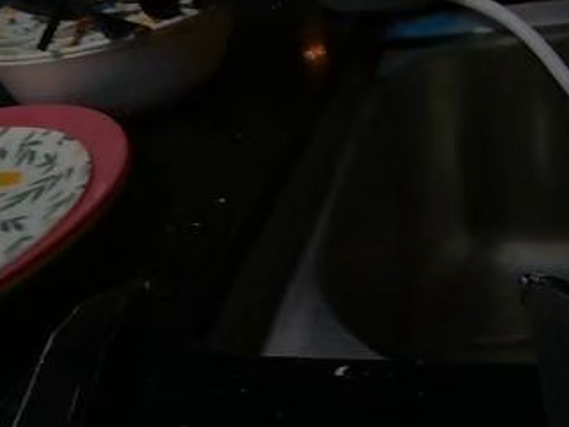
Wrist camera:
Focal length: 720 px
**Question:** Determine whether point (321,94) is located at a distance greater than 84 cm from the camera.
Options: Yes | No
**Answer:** No

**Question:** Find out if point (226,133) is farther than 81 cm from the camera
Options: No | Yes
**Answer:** No

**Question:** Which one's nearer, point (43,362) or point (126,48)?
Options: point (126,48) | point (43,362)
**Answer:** point (43,362)

